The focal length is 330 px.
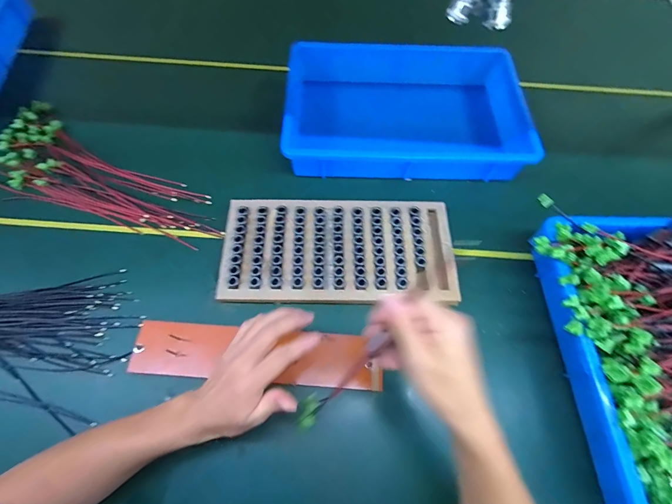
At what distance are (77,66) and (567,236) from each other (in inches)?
37.82

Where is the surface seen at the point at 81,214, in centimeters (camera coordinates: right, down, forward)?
(-41.8, -6.1, 54.2)

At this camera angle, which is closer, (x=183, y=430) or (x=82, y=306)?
(x=183, y=430)

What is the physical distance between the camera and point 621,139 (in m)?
0.741

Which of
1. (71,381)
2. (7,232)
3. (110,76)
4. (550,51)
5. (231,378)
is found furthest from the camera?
(550,51)

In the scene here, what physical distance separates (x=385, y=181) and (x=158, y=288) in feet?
1.371

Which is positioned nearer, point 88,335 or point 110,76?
point 88,335

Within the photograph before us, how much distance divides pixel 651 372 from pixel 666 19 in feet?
2.995

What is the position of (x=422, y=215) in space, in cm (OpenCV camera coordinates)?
(14.0, -5.9, 53.8)

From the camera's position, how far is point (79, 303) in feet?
1.563

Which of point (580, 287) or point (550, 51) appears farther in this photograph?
point (550, 51)

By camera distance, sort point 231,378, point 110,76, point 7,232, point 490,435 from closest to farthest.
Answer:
1. point 490,435
2. point 231,378
3. point 7,232
4. point 110,76

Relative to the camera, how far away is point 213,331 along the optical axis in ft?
1.541

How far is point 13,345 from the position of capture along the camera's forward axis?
448 millimetres

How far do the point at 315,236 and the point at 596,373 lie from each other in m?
0.403

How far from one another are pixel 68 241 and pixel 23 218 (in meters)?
0.084

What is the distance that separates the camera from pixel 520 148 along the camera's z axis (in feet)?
1.825

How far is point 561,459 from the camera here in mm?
437

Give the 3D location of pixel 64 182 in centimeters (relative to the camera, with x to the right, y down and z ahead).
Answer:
(-46.1, -11.8, 56.2)

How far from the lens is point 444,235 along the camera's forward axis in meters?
0.535

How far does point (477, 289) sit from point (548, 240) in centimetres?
11.9

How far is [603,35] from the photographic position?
86.0cm

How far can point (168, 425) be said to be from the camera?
36.1 centimetres
